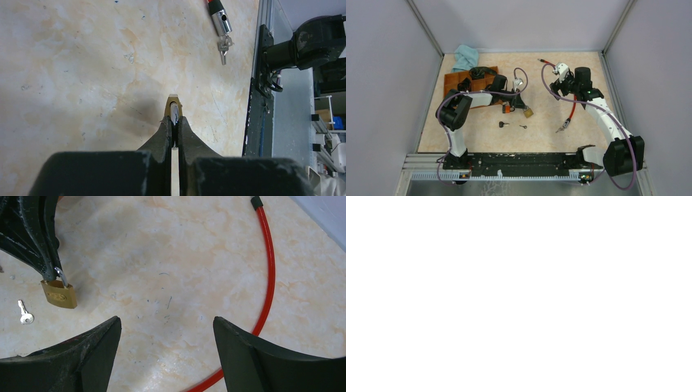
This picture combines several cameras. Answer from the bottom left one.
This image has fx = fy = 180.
Distance of the brass padlock @ column 59, row 294 from the gripper fingertips?
20.2 cm

side-to-side offset of the small key @ column 25, row 312 from fingertips
left by 24.5 cm

If the gripper moves 4 cm in the direction it points, is it still short of the small key @ column 25, row 312, or not? Write 1 for yes and 0 for no.
1

